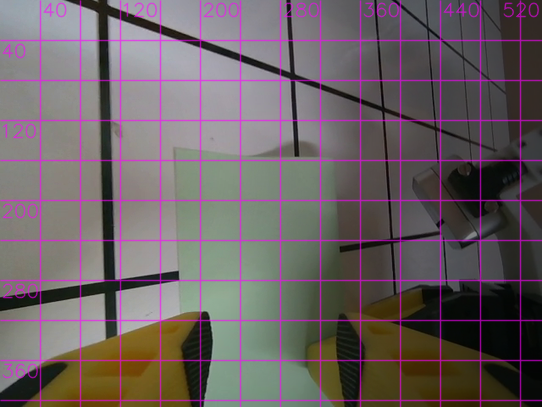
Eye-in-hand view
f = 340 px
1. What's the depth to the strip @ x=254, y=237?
Around 0.161 m.
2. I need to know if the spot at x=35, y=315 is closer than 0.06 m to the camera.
no
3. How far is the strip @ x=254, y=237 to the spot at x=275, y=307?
Roughly 0.037 m in a straight line.
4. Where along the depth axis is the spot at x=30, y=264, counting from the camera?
I'd estimate 0.101 m.
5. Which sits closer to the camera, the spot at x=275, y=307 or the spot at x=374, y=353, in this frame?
The spot at x=374, y=353 is closest.
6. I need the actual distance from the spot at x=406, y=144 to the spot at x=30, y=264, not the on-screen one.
Roughly 0.265 m.
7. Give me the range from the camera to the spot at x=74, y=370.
About 0.063 m.
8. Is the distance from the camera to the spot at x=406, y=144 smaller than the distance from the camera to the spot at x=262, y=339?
no
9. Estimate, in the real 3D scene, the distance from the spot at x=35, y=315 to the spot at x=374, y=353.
Looks like 0.099 m.
